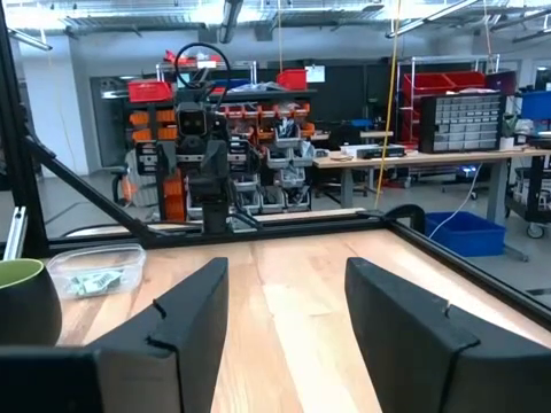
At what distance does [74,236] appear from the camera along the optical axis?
0.76m

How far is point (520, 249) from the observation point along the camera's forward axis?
279.8cm

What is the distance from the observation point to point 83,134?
16.732ft

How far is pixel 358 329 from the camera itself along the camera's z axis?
0.10 metres

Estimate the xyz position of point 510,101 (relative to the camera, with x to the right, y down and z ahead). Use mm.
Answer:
(1900, -855, 3142)

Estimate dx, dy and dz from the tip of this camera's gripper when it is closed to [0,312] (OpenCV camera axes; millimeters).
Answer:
(-271, 85, 231)

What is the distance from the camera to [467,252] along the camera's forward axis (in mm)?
2651

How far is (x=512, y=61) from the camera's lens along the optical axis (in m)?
5.37

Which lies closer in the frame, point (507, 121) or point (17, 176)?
point (17, 176)

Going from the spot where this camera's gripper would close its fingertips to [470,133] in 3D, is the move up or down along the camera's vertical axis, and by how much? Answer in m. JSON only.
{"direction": "up", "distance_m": 0.512}

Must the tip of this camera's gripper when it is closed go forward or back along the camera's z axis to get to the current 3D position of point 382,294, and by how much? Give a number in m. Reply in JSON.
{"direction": "back", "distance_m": 0.027}

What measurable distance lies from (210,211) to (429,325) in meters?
0.70

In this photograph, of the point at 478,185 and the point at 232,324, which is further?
the point at 478,185

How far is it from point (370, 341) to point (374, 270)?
1.7cm

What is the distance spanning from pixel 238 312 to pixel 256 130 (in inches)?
78.46

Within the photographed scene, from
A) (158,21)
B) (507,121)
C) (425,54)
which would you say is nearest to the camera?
(507,121)

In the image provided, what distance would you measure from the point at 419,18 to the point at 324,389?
18.922 feet

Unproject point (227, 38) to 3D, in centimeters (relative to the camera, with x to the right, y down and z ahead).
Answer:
(-64.7, -225.4, 494.0)

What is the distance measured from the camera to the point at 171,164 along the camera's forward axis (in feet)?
1.81

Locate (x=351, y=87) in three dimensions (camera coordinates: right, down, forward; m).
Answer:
(0.888, -1.401, 4.453)

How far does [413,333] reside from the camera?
0.07 m

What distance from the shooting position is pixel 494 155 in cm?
252.0

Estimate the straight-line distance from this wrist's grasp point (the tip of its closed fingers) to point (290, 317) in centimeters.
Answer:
39.1

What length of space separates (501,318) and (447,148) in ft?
7.85

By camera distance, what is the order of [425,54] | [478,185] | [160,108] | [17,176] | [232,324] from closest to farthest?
[232,324]
[17,176]
[160,108]
[478,185]
[425,54]

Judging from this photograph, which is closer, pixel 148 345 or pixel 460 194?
pixel 148 345

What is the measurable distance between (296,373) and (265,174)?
7.126 feet
